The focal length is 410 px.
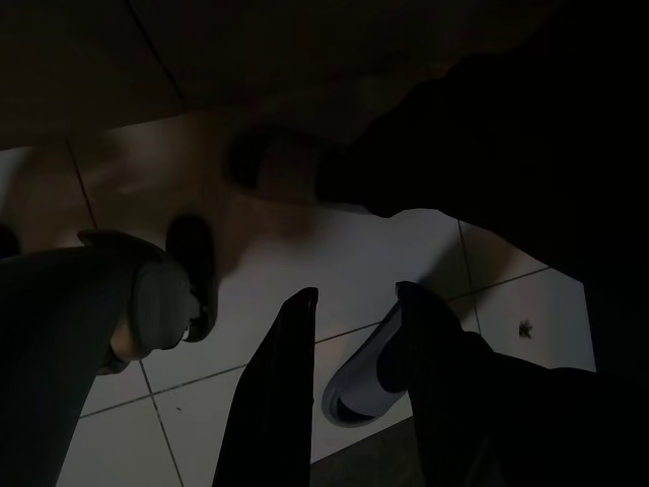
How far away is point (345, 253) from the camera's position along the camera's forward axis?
63.2cm

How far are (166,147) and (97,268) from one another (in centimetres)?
36.2

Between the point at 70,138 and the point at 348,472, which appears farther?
the point at 348,472

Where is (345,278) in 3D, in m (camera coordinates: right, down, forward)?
(0.031, 0.066, 0.638)

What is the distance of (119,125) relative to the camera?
0.535 metres

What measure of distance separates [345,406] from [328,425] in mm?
43

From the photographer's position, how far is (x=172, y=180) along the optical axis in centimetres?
56.9

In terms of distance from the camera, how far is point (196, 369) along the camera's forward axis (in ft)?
1.989

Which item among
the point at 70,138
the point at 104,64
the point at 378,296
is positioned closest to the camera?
the point at 104,64

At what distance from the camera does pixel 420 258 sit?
666 millimetres

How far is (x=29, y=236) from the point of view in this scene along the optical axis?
54.6 centimetres

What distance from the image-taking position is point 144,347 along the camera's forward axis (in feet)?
0.900

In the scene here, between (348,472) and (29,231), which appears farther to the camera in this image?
(348,472)

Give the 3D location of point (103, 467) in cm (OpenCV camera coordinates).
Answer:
(-32.3, 33.9, 59.5)

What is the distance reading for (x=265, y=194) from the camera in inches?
23.24

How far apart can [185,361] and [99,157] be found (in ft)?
1.019

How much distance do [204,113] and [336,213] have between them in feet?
0.768

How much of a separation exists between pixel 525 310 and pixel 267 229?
47.6cm

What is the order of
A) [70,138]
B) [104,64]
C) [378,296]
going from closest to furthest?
[104,64] → [70,138] → [378,296]

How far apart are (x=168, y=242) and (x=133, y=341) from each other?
1.046ft

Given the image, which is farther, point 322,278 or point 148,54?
point 322,278

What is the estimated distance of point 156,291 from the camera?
0.308m

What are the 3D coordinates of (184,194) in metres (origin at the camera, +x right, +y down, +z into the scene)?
(-0.198, -0.058, 0.574)
